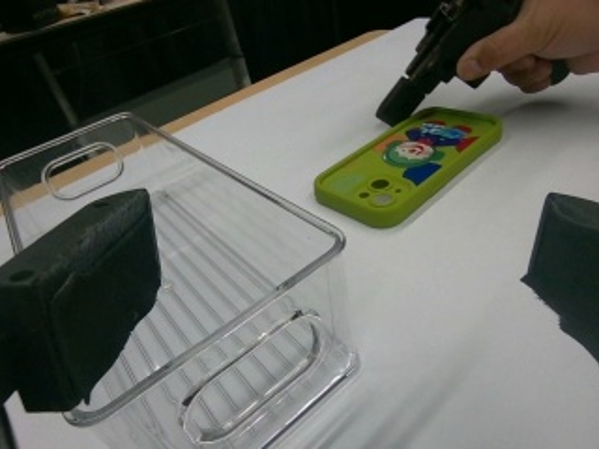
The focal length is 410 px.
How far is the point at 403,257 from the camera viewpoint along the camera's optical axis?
0.236 meters

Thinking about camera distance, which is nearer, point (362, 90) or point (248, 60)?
point (362, 90)

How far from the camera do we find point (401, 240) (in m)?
0.248

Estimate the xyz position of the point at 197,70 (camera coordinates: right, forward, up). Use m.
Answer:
(-0.469, 1.888, 0.713)

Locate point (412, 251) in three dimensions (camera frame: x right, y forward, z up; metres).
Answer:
(0.067, 0.239, -0.016)

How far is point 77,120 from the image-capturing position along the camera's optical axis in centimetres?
153.1

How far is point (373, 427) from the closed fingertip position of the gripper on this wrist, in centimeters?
9.6

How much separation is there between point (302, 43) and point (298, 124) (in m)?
2.293

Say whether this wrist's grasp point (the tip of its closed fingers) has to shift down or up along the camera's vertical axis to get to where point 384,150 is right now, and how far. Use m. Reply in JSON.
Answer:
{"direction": "up", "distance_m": 0.061}

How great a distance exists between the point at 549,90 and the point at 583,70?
3.02 inches

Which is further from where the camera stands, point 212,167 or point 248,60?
point 248,60

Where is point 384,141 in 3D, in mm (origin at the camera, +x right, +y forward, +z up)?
(70, 331, 68)

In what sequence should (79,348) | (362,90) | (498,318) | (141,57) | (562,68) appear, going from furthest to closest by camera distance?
(141,57) > (362,90) > (562,68) > (498,318) > (79,348)

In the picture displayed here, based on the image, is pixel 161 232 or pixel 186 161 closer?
pixel 186 161

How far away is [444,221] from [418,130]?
11.1 centimetres

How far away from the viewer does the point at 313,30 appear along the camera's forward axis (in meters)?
2.497

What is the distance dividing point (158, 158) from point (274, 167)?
99 millimetres

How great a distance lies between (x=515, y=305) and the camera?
0.193m

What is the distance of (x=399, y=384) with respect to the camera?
0.175 meters

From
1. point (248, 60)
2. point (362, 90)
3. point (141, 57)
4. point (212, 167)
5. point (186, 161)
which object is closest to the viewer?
point (212, 167)

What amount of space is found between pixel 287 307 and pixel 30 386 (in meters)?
0.079

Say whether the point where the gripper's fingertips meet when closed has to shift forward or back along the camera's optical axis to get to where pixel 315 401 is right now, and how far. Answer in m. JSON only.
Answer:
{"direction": "forward", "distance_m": 0.066}

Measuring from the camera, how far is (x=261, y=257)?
23.4 cm

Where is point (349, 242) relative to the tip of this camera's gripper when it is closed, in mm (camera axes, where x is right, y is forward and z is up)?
(18, 146, -9)

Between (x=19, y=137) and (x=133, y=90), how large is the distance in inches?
19.21

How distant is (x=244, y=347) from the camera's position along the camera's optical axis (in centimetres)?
13.0

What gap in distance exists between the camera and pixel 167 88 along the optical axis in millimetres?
1760
